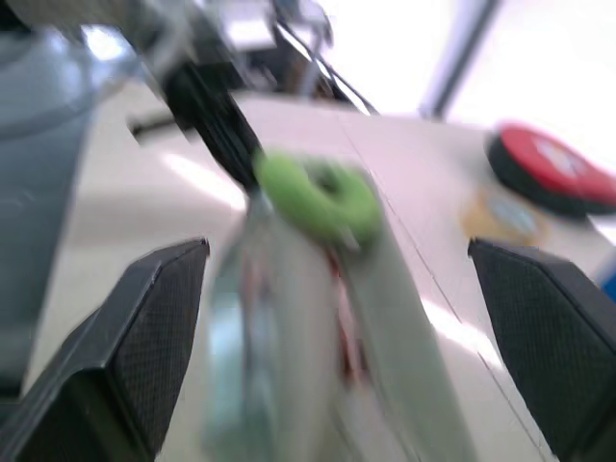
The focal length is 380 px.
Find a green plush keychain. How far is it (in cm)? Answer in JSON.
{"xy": [320, 211], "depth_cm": 17.7}
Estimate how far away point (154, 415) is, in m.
0.067
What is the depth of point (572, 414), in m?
0.064
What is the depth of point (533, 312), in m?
0.074
